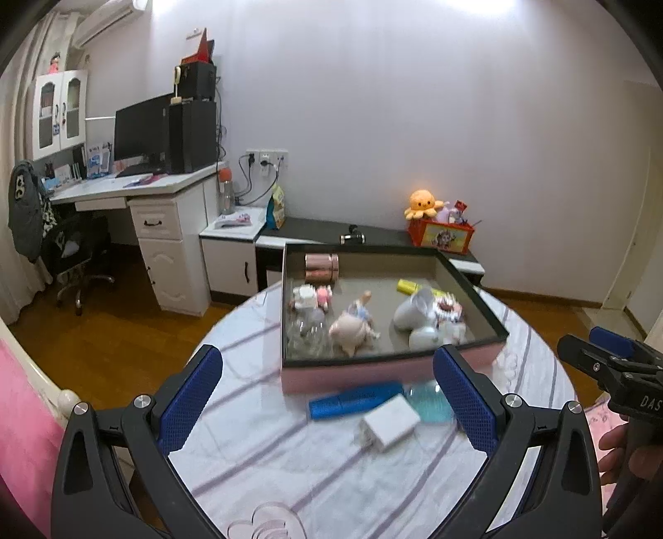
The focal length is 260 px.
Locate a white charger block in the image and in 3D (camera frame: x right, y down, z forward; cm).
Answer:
(389, 422), at (6.0, 13.9, 20.4)

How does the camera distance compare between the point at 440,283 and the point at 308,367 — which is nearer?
the point at 308,367

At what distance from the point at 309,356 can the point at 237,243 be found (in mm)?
979

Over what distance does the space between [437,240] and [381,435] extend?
1.209 metres

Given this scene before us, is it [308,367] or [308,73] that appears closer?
[308,367]

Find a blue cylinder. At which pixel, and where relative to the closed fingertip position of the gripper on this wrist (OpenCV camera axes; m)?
(352, 402), offset (0.027, 0.094, 0.099)

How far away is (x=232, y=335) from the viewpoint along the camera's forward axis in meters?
0.300

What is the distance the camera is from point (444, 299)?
0.347 metres

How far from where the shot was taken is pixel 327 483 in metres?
0.164

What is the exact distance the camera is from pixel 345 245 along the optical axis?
418 millimetres

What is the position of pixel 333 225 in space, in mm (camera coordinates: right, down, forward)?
(44, -258, 1388)

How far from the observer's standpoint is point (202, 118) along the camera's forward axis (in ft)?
3.238

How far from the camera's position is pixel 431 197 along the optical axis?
117.7 centimetres

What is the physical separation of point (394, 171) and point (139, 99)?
1.744 metres

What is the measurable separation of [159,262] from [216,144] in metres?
0.700

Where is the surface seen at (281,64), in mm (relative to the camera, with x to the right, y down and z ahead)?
(-231, -1088, 997)

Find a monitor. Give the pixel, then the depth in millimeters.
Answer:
(141, 129), 1033 millimeters

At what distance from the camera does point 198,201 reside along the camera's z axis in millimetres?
1083

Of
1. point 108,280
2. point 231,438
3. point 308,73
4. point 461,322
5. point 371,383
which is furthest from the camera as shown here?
point 108,280

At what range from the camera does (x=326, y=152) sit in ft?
4.113
